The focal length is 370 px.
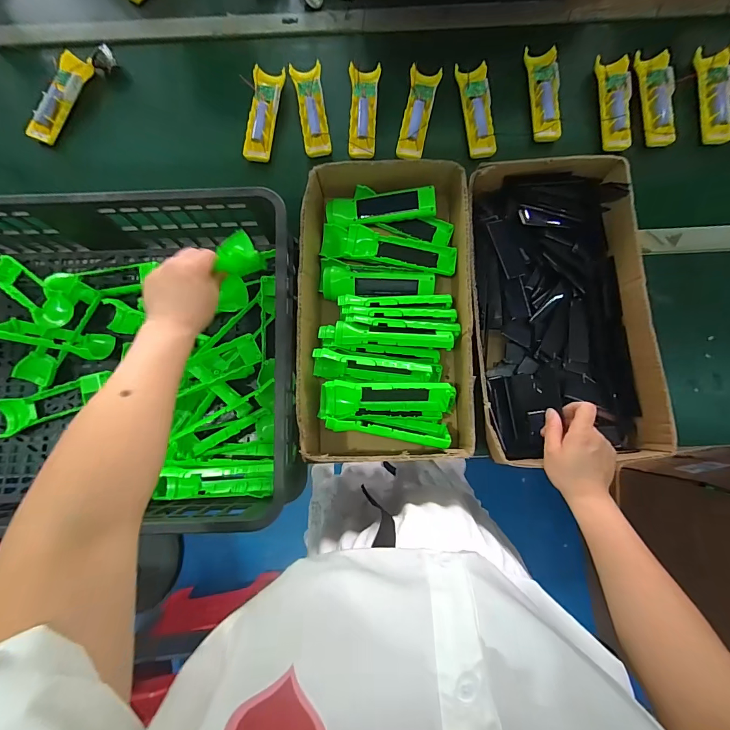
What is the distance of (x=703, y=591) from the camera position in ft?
2.248

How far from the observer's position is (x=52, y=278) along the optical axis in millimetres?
579

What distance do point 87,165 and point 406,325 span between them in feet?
2.231

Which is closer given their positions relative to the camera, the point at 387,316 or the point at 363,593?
the point at 363,593

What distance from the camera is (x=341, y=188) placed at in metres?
0.583

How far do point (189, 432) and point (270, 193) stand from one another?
0.326m

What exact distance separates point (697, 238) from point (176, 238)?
995 millimetres

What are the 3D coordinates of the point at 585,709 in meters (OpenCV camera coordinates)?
(0.115, 0.178, 0.194)

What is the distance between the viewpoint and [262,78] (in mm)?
640

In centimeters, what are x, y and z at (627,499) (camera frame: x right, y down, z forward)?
(66.6, 33.8, 92.8)

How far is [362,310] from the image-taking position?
0.524 meters

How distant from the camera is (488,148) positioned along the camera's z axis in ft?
2.000

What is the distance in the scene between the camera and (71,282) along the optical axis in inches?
22.58

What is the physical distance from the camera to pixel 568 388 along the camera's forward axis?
0.519 metres

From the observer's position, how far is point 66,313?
570mm

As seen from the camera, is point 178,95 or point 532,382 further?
point 178,95

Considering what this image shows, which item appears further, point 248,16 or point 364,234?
point 248,16

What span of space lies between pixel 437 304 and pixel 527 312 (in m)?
0.135

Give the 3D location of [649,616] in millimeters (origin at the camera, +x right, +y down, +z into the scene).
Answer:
(261, 229, 337)

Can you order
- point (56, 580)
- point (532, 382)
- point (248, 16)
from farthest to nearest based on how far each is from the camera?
point (248, 16) > point (532, 382) > point (56, 580)

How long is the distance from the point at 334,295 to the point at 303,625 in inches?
16.30

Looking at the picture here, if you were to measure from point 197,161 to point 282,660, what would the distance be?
87.4 centimetres

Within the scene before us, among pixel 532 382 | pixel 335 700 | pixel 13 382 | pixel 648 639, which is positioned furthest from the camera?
pixel 13 382
